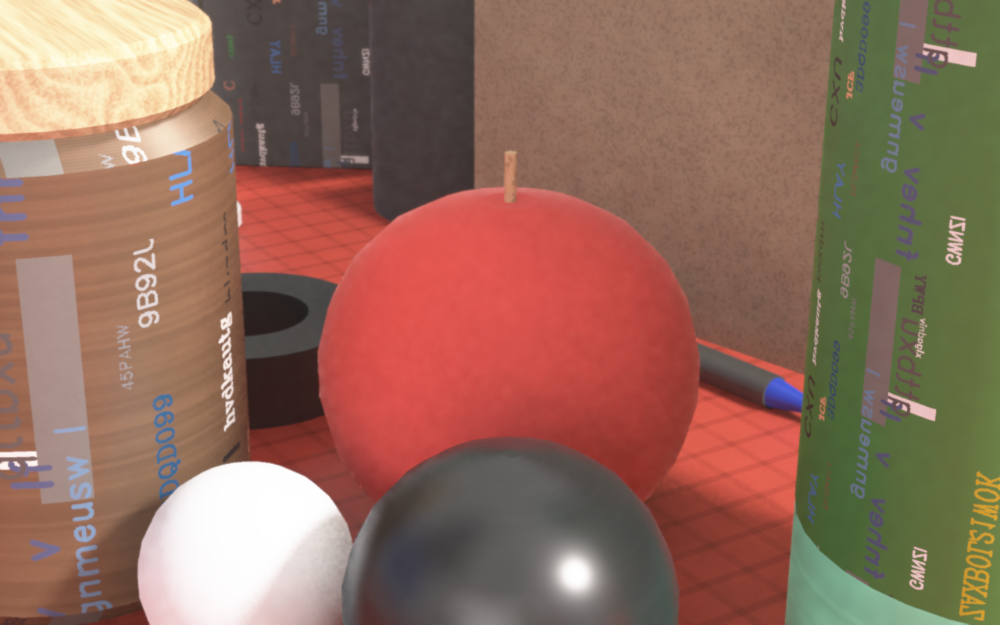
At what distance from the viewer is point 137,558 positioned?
31.8 centimetres

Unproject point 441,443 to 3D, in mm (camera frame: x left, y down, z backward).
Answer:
(11, 25, -316)

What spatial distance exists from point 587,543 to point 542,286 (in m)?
0.072

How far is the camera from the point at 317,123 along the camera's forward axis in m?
0.609

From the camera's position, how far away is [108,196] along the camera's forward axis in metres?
0.292

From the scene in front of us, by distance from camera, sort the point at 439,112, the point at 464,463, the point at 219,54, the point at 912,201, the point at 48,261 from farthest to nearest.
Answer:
the point at 219,54 > the point at 439,112 > the point at 48,261 > the point at 464,463 > the point at 912,201

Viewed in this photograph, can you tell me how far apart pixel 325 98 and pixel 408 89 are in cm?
7.9

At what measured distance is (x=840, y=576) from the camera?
26.9 cm

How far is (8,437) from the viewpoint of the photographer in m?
0.302

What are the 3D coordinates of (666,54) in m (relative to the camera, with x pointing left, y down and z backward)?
(-0.045, -0.069, -0.445)

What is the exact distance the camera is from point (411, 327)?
1.040ft

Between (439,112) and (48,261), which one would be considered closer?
(48,261)

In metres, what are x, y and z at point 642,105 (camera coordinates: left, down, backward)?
(-0.039, -0.057, -0.456)

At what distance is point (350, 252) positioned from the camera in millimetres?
529

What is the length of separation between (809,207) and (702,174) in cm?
3.5

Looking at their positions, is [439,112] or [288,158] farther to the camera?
[288,158]

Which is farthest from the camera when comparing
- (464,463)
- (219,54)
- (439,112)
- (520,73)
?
(219,54)

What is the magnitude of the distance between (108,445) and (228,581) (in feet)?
0.132

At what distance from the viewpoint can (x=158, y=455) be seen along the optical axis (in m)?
0.314

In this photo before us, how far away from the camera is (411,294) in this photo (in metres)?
0.319

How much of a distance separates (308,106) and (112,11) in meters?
0.289
